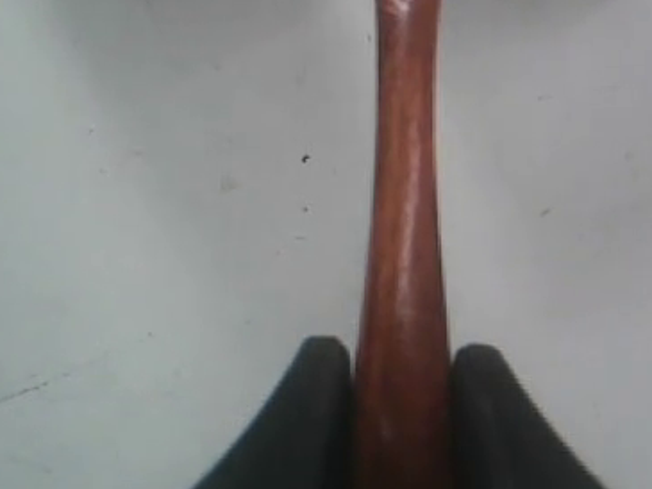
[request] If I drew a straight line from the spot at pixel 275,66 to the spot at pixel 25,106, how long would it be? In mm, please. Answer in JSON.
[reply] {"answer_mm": 72}
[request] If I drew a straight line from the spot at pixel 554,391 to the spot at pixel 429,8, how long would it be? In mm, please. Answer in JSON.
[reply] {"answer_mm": 254}
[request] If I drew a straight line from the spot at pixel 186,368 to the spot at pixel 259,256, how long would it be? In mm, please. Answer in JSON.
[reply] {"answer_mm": 40}
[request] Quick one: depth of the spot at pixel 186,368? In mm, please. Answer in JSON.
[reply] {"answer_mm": 272}
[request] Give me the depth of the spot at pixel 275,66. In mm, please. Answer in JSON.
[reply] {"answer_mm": 270}
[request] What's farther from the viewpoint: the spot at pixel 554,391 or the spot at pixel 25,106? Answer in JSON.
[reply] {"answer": "spot at pixel 554,391"}
